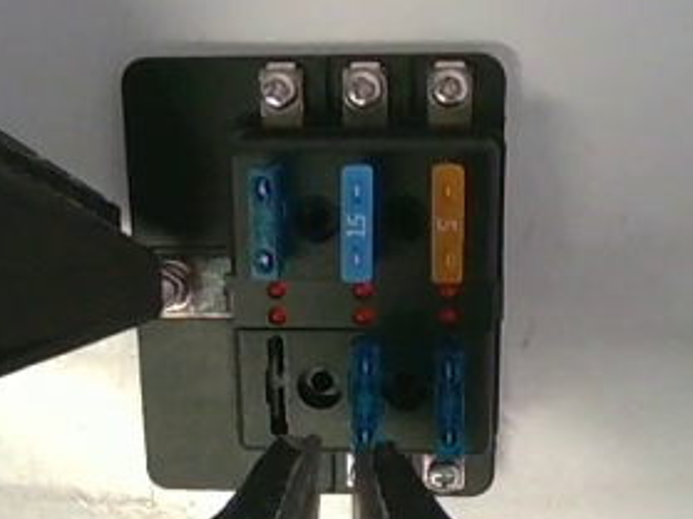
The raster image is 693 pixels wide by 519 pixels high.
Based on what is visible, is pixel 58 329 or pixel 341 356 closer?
pixel 58 329

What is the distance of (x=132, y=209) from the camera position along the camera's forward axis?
18.6cm

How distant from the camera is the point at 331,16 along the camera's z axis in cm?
18.1

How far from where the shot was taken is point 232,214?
0.17 meters

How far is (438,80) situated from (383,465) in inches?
3.01

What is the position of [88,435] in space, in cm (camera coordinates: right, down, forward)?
(-5.4, 3.7, 20.0)

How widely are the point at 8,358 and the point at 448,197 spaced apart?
0.07 metres

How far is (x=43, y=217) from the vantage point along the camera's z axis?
13.9 centimetres

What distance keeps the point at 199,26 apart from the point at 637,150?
83 millimetres

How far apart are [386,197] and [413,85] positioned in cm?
2.3

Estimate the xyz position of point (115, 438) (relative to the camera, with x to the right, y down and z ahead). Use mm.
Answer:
(-48, 37, 200)

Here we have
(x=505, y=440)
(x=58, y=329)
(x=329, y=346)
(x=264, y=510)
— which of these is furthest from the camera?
(x=505, y=440)

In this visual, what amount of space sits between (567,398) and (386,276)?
0.164 ft

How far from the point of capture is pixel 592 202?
0.18 metres

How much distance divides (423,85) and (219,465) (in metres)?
0.08

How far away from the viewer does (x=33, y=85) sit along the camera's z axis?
188 millimetres

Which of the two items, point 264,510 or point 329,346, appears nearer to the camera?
point 264,510

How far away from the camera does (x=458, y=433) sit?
172mm

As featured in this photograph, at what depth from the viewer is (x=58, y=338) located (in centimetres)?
15.1

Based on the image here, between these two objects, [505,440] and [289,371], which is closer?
[289,371]

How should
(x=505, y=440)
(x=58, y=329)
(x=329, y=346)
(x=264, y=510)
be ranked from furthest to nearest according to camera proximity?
1. (x=505, y=440)
2. (x=329, y=346)
3. (x=58, y=329)
4. (x=264, y=510)

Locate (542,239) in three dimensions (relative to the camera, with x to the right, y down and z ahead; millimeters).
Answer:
(37, -4, 185)

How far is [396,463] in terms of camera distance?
128 millimetres
